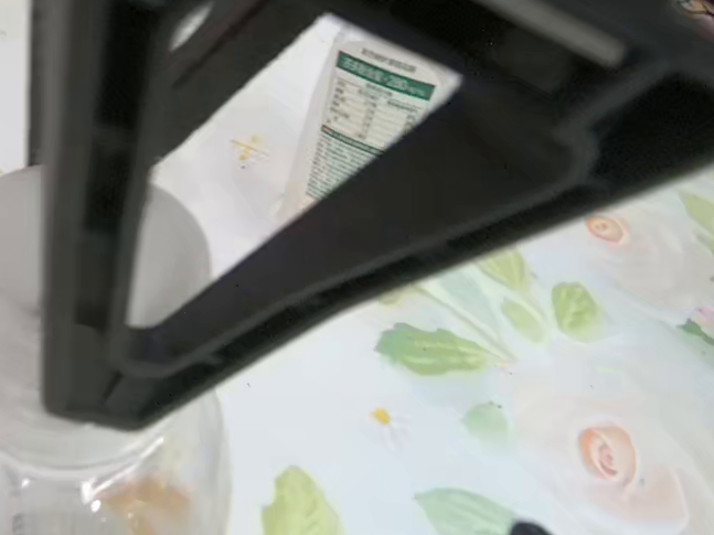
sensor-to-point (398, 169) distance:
82 mm
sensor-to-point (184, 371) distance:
94 mm
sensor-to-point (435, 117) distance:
83 mm
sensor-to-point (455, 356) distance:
383 mm
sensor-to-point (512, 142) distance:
76 mm
